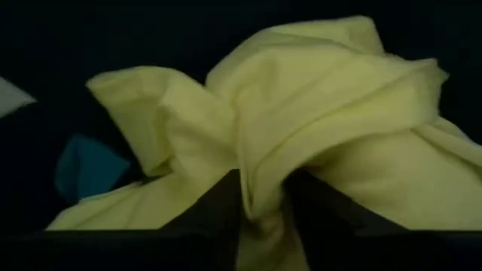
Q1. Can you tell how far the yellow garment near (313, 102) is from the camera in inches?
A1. Looks like 3.7 inches.

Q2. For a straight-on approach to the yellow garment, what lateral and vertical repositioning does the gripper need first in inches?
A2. Translate 0.6 inches to the right and 1.4 inches up.

